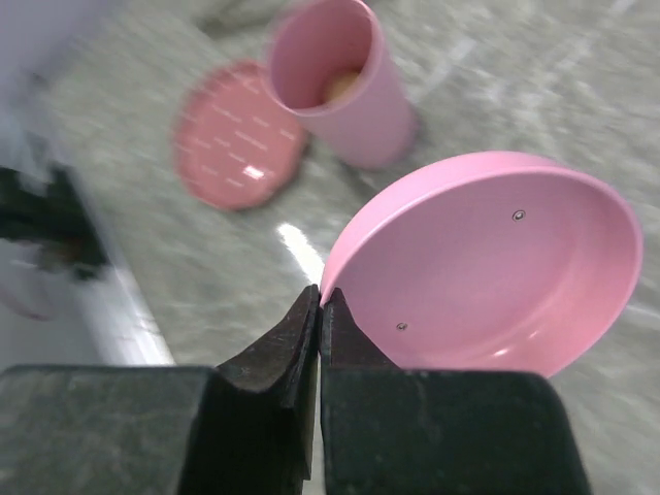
- Which is the closer of the two, the spot at x=226, y=119 or the round pink lid located at x=495, y=268?
- the round pink lid located at x=495, y=268
- the camera and the spot at x=334, y=306 less than 20 centimetres apart? Answer yes or no.
- yes
- Does the spot at x=380, y=108 appear closer to the camera than the spot at x=636, y=240 in this picture? Answer yes or no.
- no
